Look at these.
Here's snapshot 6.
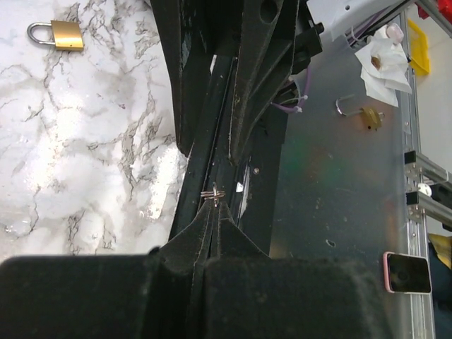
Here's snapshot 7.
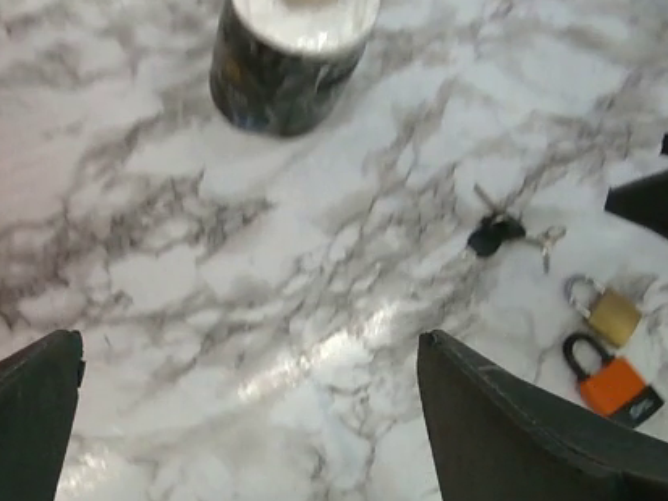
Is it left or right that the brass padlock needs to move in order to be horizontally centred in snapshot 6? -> right
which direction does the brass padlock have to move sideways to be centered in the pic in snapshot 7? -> left
